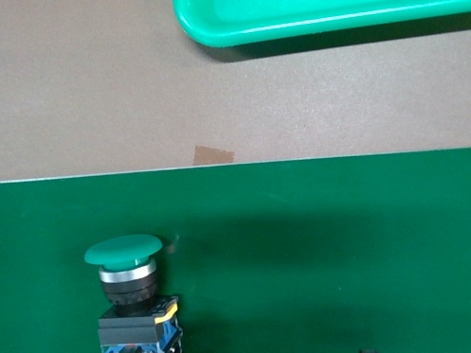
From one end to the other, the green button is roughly 3.8 cm.
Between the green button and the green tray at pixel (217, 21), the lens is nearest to the green button.
